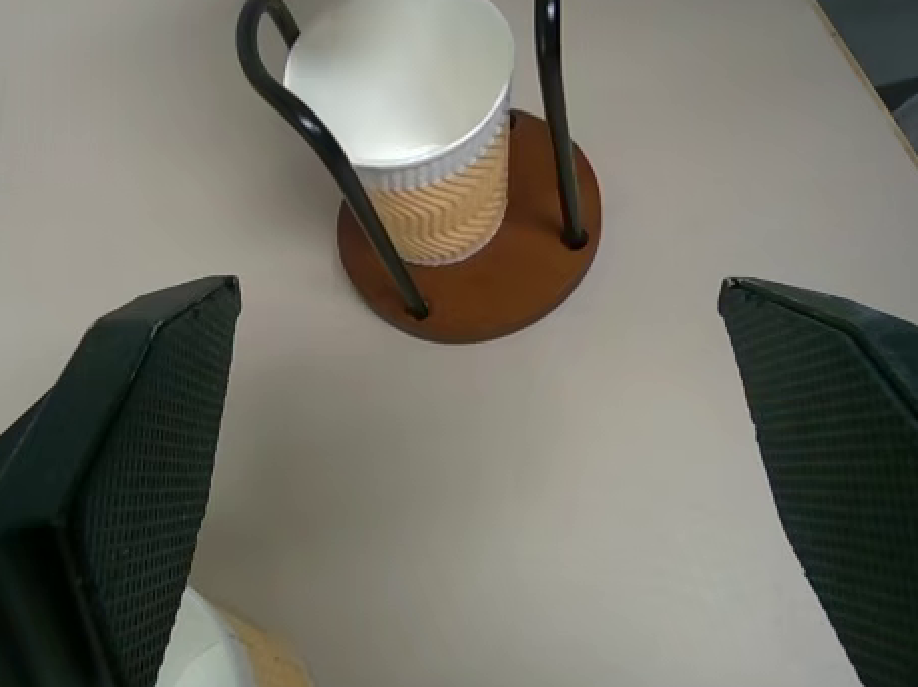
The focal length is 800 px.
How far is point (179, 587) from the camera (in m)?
0.082
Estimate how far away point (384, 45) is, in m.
0.252
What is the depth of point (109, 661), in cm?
6.7
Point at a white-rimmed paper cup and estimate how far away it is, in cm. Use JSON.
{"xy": [406, 63], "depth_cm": 24.8}
